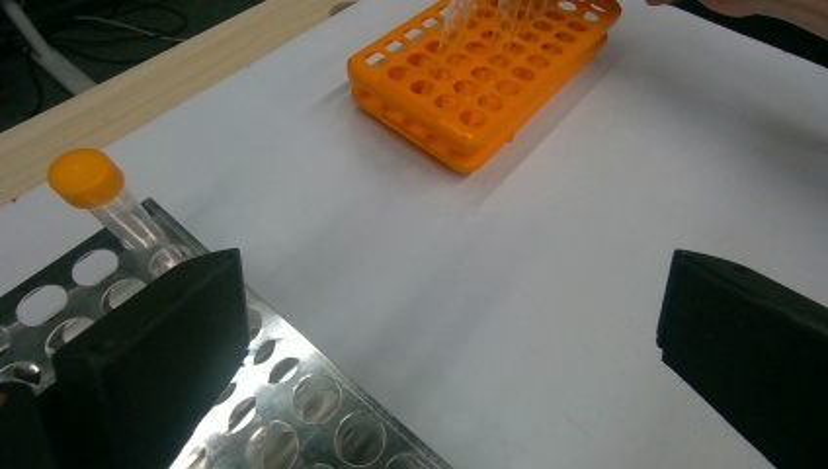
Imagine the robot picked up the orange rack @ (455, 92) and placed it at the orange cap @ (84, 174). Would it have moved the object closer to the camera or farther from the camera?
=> Closer.
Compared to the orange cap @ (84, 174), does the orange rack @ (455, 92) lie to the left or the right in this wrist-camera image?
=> Right.
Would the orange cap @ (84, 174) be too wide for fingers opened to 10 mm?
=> Yes.
